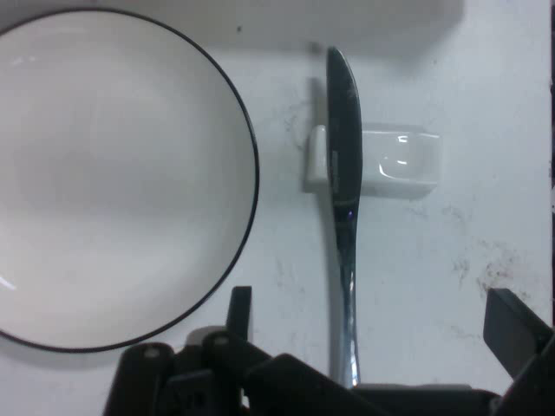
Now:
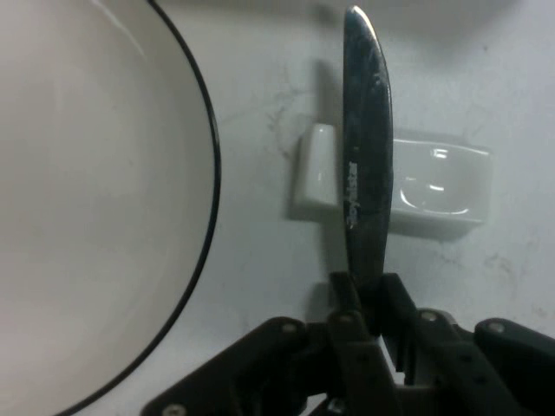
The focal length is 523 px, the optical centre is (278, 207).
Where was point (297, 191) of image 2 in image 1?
[308, 173]
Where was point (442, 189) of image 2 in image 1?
[406, 163]
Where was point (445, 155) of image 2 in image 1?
[406, 140]
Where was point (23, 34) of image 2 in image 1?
[115, 79]
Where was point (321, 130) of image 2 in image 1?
[322, 129]
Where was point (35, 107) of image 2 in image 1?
[128, 128]
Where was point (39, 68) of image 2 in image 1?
[128, 102]
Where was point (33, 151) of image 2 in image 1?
[129, 158]
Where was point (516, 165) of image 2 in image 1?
[461, 143]
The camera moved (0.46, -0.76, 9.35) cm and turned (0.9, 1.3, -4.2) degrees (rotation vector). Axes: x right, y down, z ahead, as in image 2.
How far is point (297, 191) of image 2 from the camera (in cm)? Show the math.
Same point in image 1: (308, 173)
Lens distortion: small
Without the rotation = (308, 173) rotated by (-0.9, -1.3, 4.2) degrees = (298, 183)
Shift in y = 183 - 191 = -8 px, too small to triangulate
Estimated depth ≈ 20.2 cm
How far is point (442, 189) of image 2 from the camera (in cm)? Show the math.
Same point in image 1: (406, 163)
Lens distortion: small
Without the rotation = (406, 163) rotated by (-0.9, -1.3, 4.2) degrees = (396, 180)
Shift in x = 396 - 442 = -46 px
Pixels from centre = 396 - 278 = 118 px
Depth = (focal length × move right - pixels from centre × move ahead) / shift = (523 × 0.46 - 118 × 9.35) / (-46) = (240.58 - 1103.3) / (-46) = -862.72 / (-46) = 18.8 cm
